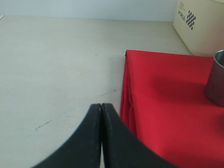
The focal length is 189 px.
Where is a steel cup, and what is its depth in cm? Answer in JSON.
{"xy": [216, 77], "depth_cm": 31.7}
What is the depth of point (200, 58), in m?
0.456
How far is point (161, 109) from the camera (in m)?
0.323
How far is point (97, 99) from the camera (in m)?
0.356
